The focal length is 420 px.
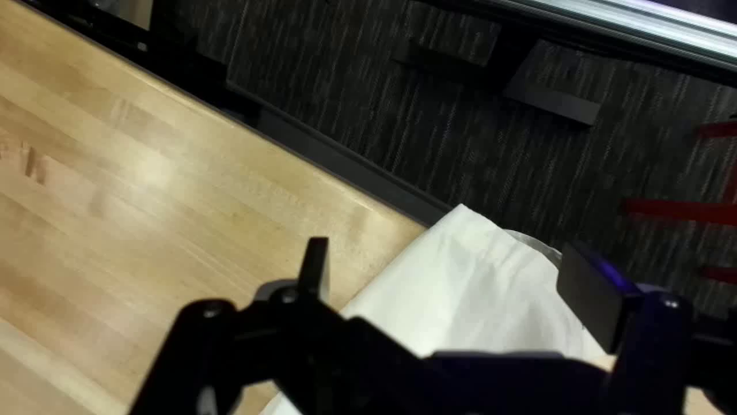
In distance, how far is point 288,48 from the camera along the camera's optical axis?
138.4cm

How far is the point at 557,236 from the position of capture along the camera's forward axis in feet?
4.127

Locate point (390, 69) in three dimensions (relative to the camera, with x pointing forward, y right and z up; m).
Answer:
(1.305, 0.068, 0.427)

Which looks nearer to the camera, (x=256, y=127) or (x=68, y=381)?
(x=68, y=381)

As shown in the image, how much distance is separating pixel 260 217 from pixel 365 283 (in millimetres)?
101

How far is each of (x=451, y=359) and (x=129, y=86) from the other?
370mm

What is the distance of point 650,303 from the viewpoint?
0.372 feet

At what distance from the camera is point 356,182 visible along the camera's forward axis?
1317 millimetres

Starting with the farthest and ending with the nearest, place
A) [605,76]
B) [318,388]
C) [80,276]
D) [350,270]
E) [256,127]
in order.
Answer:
[256,127], [605,76], [80,276], [350,270], [318,388]

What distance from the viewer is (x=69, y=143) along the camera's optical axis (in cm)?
37.1

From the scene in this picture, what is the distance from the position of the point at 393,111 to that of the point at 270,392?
3.525 ft

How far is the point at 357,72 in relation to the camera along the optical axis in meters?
1.329

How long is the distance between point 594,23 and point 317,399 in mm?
386

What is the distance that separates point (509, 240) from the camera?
11.52 inches

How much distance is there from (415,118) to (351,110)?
205mm

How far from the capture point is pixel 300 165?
0.336 metres

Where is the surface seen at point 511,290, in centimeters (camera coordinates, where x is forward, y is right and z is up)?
(27.5, 9.3, -5.4)

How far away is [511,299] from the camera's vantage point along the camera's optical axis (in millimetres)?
274

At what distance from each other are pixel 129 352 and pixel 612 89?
4.313 ft

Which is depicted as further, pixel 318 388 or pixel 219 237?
pixel 219 237

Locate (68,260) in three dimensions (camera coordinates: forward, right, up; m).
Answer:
(0.377, -0.268, -0.047)

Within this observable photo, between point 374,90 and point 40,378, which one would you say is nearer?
point 40,378

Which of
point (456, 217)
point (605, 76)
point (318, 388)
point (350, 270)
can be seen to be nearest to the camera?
point (318, 388)
